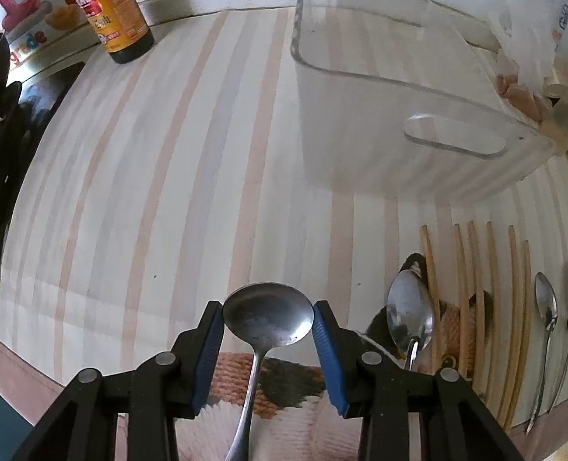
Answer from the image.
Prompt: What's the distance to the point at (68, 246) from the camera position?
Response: 0.180 metres

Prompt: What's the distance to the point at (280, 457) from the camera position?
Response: 0.123 metres

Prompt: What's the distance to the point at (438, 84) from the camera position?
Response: 0.222 metres

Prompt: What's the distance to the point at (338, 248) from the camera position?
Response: 0.173 metres

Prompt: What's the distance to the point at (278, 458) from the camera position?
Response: 0.123 metres

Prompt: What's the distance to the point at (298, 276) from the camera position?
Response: 0.167 metres

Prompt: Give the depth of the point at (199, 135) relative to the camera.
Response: 0.200 metres

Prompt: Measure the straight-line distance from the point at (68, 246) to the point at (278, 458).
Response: 0.239 metres

